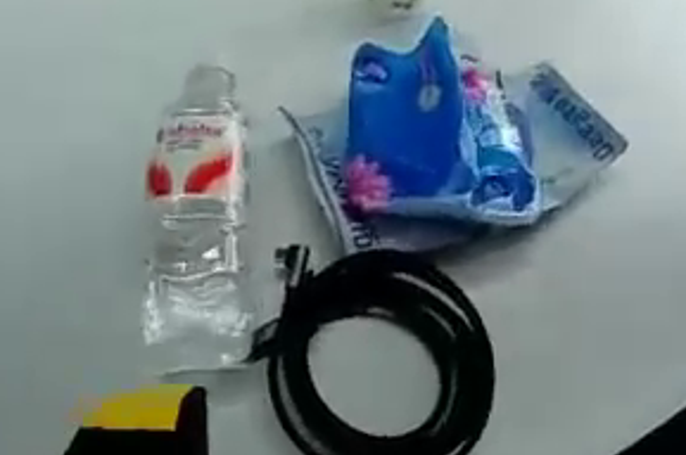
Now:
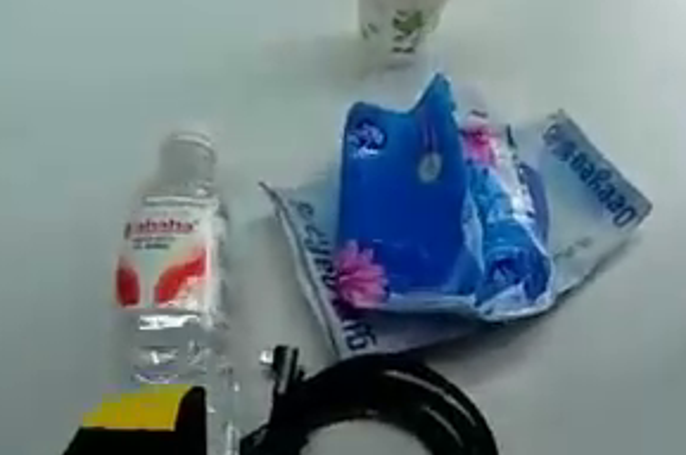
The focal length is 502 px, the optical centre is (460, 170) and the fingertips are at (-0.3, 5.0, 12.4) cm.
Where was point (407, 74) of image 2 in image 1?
[405, 26]
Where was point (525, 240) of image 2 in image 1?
[514, 163]
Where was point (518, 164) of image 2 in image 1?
[506, 104]
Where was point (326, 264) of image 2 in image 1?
[336, 176]
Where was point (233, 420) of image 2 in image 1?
[249, 310]
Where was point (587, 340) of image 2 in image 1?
[571, 255]
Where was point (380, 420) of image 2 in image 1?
[382, 318]
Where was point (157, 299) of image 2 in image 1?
[187, 191]
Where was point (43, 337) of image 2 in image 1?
[65, 248]
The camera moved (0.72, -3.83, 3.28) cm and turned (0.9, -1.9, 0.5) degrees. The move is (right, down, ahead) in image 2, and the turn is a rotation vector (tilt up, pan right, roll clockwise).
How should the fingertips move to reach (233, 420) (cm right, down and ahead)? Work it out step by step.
Match in image 1: (249, 310)
Lens distortion: too large to triangulate
Depth by eye ≈ 18.8 cm
Right of the camera ≈ -10.2 cm
Down from the camera ≈ 11.2 cm
From the fingertips = (right, down, depth) − fingertips = (-10.2, 11.2, 18.8) − (-0.3, 5.0, 12.4) = (-9.9, 6.2, 6.4) cm
Would closing now pinch that exact spot? no
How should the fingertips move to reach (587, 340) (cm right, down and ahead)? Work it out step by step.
Match in image 1: (571, 255)
Lens distortion: too large to triangulate
Depth by eye ≈ 26.7 cm
Right of the camera ≈ 7.2 cm
Down from the camera ≈ 9.6 cm
From the fingertips = (right, down, depth) − fingertips = (7.2, 9.6, 26.7) − (-0.3, 5.0, 12.4) = (7.5, 4.6, 14.3) cm
Would closing now pinch that exact spot? no
